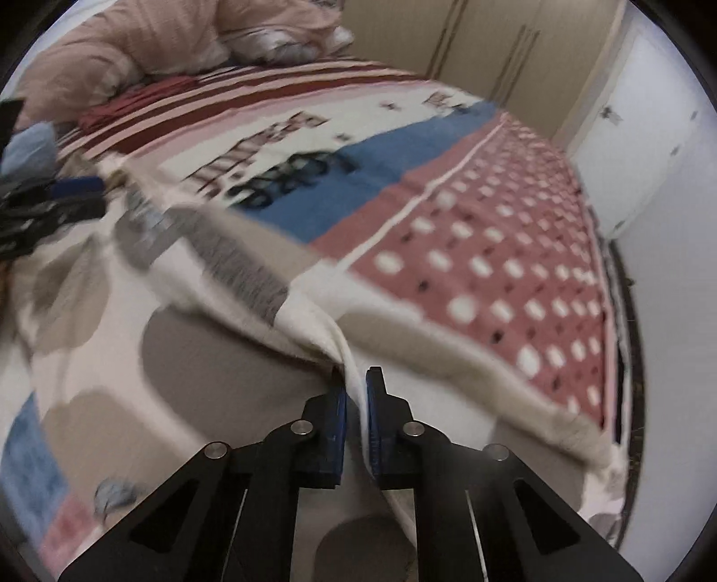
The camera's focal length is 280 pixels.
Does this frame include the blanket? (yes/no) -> yes
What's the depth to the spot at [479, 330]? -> approx. 6.5 inches
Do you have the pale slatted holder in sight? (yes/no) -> no
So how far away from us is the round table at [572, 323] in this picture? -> not in view
